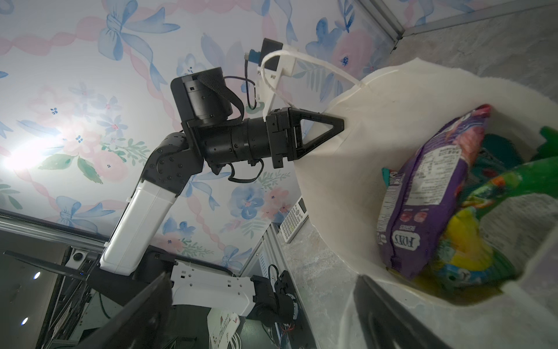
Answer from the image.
Q1. Tell me the sideways offset of the purple snack at pixel (x=425, y=187) relative to the end effector.
A1. right: 16.8 cm

Q2. Along the approach direction, how far must the gripper still advance to reach the purple snack at pixel (x=425, y=187)?
A2. 11.9 cm

